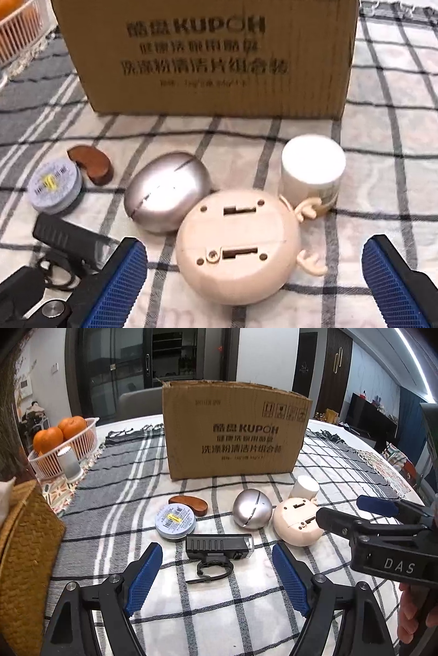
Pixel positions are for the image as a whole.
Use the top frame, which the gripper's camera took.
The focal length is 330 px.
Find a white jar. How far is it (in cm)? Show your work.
Location: (313, 172)
Endpoints: (280, 163), (340, 180)
Size in the image = sqrt((340 - 280)^2 + (180 - 163)^2) = 62 px
True size: about 3.7 cm
Depth = focal length * true size / size in the image = 330 * 3.7 / 62 = 19.7 cm
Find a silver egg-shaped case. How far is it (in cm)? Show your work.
Location: (164, 190)
Endpoints: (136, 223), (197, 156)
Size in the image = sqrt((197 - 136)^2 + (223 - 156)^2) = 91 px
True size: about 6.0 cm
Depth = focal length * true size / size in the image = 330 * 6.0 / 91 = 21.8 cm
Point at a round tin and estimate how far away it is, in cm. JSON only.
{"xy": [55, 186], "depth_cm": 22.0}
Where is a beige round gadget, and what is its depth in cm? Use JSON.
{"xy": [237, 252], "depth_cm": 16.6}
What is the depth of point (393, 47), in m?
0.352
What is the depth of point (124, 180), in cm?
24.4
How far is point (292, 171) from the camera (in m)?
0.190
